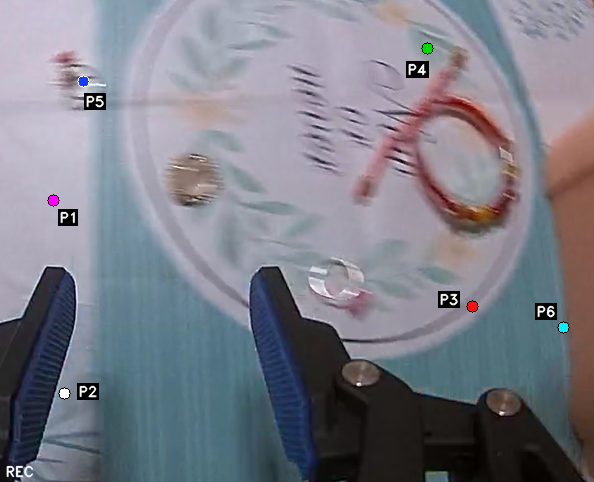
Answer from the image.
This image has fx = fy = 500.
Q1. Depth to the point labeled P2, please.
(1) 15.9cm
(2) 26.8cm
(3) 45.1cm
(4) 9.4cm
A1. 1

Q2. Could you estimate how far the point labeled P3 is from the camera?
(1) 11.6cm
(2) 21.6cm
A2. 2

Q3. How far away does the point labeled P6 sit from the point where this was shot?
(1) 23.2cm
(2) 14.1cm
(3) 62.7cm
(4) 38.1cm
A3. 1

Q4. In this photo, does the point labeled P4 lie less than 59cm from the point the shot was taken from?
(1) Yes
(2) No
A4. 1

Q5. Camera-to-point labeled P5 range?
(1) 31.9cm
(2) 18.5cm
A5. 2

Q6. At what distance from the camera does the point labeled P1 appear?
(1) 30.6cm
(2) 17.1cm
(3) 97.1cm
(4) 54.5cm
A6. 2

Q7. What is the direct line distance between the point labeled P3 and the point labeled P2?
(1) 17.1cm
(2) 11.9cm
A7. 1

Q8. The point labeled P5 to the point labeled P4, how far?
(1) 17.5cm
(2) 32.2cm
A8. 1

